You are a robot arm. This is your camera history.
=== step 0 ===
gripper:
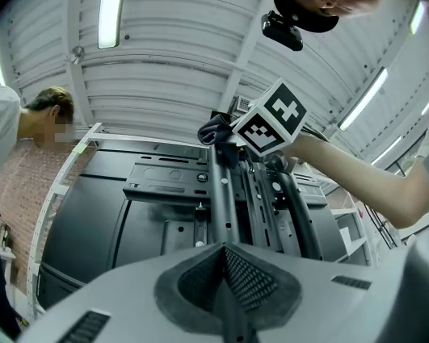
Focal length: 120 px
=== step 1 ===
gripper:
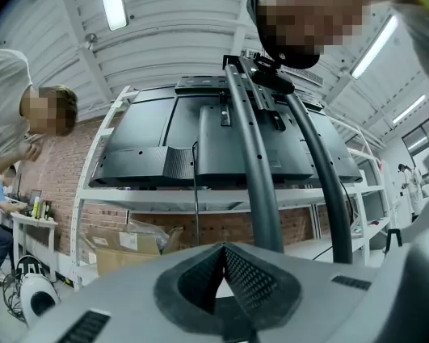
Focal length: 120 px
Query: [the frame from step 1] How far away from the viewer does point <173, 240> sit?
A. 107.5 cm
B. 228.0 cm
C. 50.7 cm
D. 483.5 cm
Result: C.
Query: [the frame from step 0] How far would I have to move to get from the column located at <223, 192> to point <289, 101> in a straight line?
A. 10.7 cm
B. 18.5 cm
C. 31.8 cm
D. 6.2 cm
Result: B.
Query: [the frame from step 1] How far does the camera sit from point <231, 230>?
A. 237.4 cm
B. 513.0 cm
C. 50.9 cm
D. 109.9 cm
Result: D.
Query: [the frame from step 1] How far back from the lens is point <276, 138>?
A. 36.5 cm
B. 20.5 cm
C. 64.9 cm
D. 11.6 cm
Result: A.
